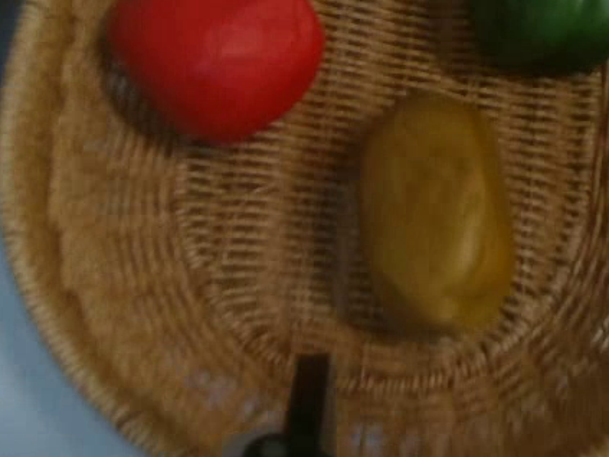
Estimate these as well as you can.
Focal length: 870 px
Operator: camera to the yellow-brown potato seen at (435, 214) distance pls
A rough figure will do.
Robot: Approximately 30 centimetres.
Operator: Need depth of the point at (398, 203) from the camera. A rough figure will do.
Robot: Approximately 30 centimetres.
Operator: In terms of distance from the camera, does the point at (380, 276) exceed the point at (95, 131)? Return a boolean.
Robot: False
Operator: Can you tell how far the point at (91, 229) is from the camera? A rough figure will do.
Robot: Approximately 34 centimetres.
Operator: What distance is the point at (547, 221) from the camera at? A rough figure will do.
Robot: Approximately 35 centimetres.
